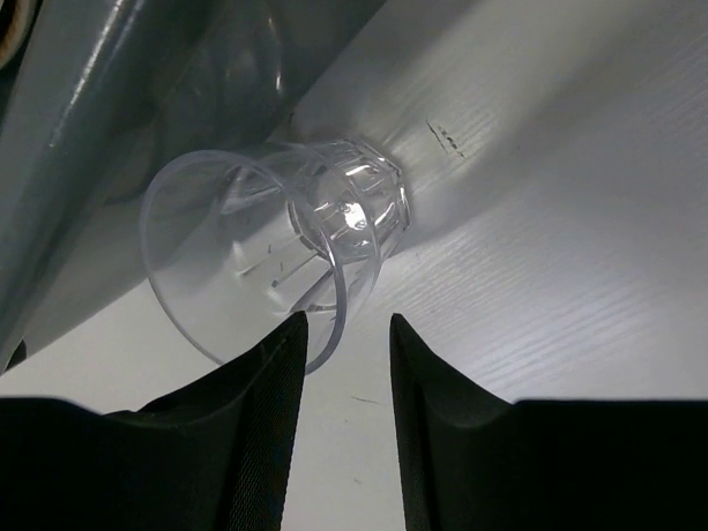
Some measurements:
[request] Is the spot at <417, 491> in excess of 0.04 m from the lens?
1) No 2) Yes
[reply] 2) Yes
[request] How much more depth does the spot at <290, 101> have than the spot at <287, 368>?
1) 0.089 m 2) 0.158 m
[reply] 1) 0.089 m
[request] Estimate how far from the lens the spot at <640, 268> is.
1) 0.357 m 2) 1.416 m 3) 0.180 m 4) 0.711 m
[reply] 3) 0.180 m
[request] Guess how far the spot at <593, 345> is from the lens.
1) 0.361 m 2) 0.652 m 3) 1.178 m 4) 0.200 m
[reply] 4) 0.200 m
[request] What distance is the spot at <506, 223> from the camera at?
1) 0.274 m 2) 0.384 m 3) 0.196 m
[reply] 3) 0.196 m
